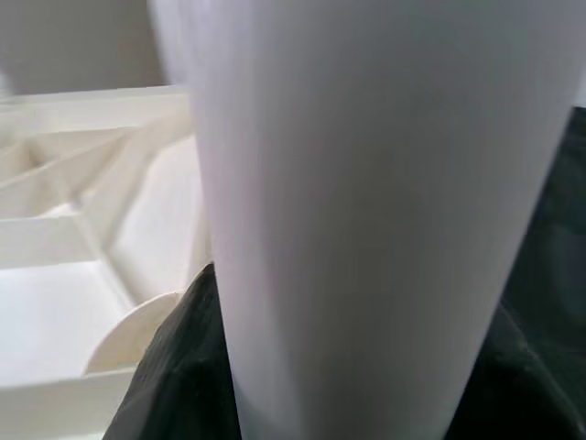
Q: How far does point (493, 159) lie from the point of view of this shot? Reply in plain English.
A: Roughly 5.0 cm.
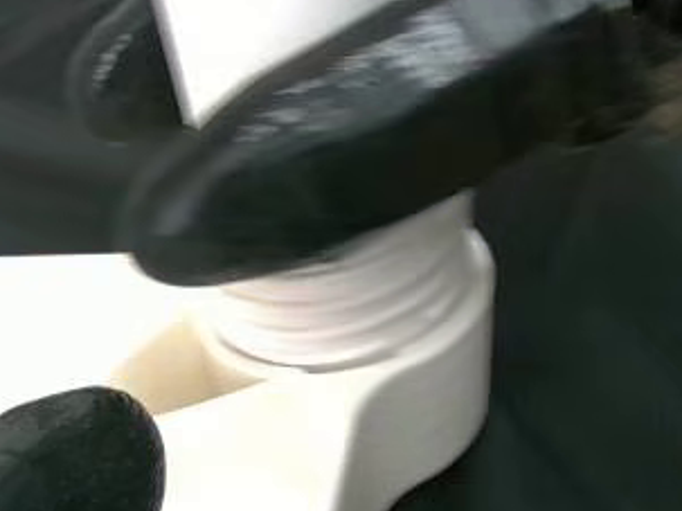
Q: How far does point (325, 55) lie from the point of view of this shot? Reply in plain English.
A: Roughly 11.7 cm.
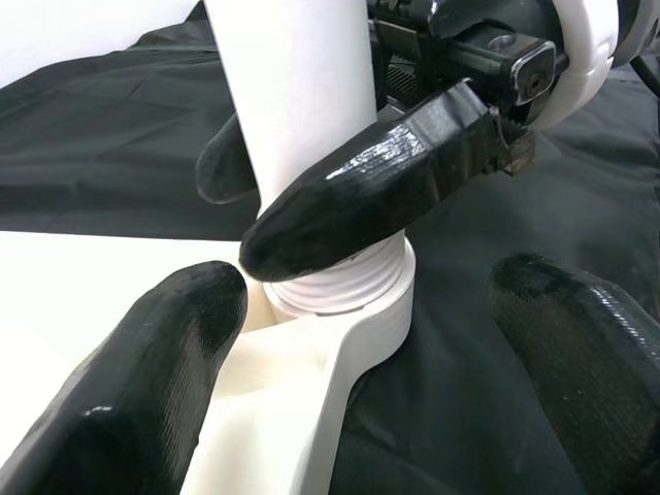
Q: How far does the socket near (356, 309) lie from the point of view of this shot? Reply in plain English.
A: Roughly 14.9 cm.
